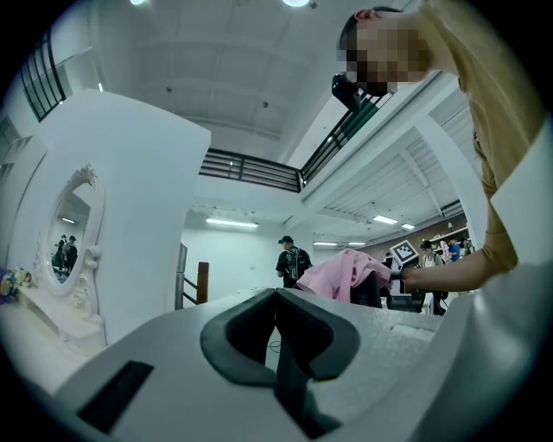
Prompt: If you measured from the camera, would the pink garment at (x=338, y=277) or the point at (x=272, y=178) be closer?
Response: The pink garment at (x=338, y=277).

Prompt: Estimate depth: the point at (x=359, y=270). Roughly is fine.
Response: 0.3 meters.

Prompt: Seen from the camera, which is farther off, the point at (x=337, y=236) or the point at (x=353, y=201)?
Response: The point at (x=337, y=236).

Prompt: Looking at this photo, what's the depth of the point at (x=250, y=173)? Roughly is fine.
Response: 2.9 meters.

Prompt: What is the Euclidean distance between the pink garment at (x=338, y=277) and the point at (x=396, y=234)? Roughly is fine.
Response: 7.0 meters.

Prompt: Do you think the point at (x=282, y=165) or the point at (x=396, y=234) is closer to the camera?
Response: The point at (x=282, y=165).

